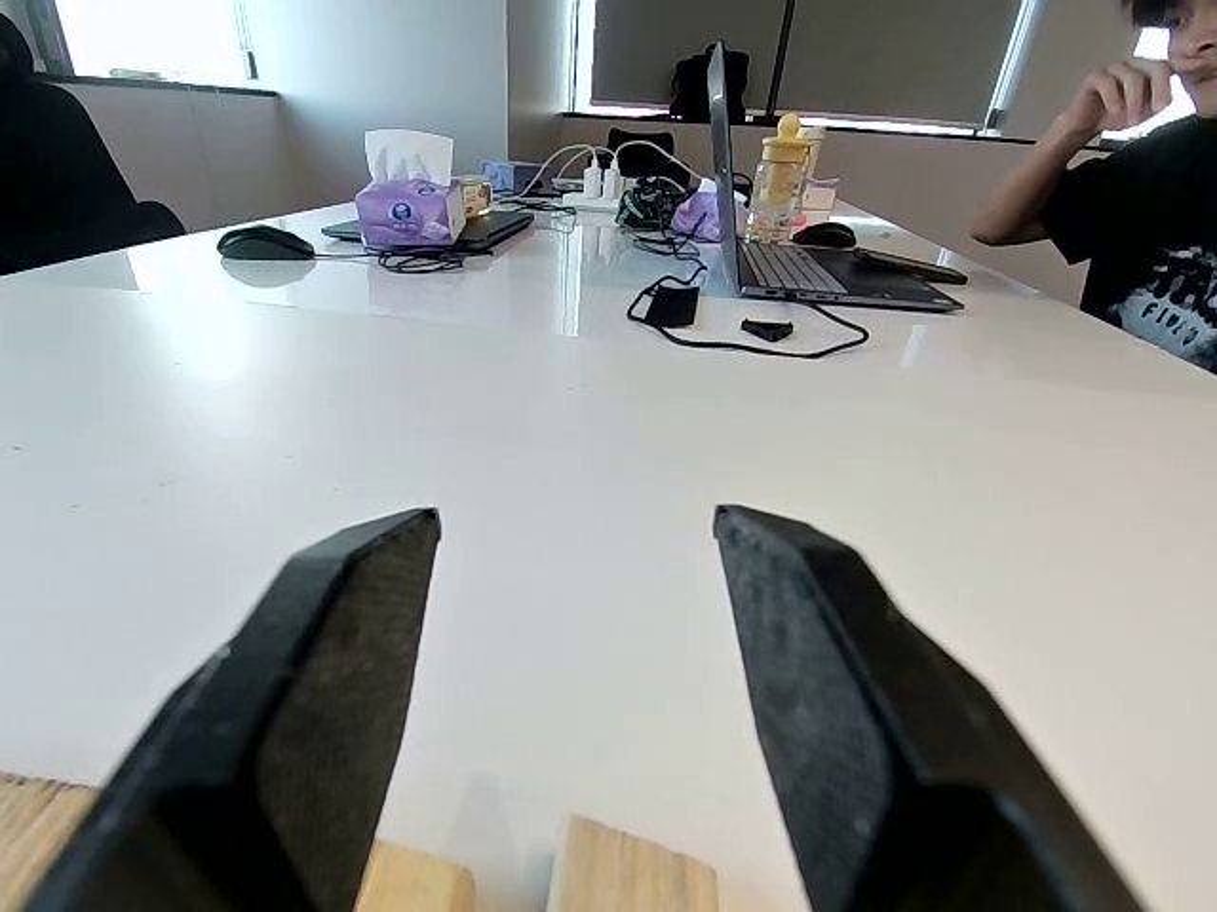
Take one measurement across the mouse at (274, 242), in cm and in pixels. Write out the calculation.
True size ≈ 9.8 cm
Endpoints: (219, 242), (307, 242)
Size in the image = 307 - 219 = 88 px
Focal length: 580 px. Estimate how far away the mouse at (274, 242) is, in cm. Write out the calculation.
Distance = focal length · true size / size in the image = 580 · 9.8 / 88 = 64.6 cm
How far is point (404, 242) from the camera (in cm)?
72.1
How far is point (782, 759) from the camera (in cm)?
7.4
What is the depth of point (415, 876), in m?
0.128
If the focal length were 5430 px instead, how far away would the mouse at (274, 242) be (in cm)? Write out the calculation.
Distance = focal length · true size / size in the image = 5430 · 9.8 / 88 = 604.7 cm
